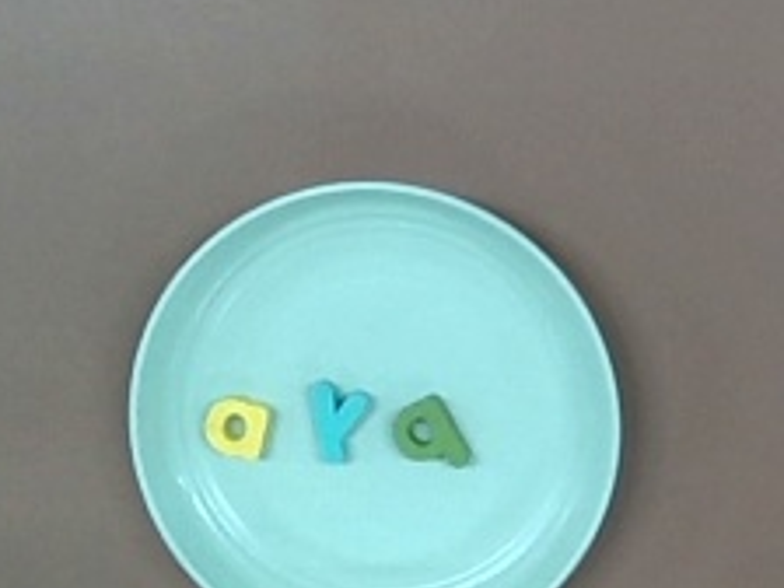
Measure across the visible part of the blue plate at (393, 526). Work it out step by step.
Real size: about 19.7 cm
Edges: (131, 421), (617, 421)
Size in pixels = 617 - 131 = 486 px
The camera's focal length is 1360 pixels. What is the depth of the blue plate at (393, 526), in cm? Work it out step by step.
Depth = focal length * real size / size in pixels = 1360 * 19.7 / 486 = 55.1 cm
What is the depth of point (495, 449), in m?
0.563
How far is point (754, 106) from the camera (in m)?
0.541
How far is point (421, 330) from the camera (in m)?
0.557
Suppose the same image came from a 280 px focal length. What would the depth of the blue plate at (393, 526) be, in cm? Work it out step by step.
Depth = focal length * real size / size in pixels = 280 * 19.7 / 486 = 11.3 cm
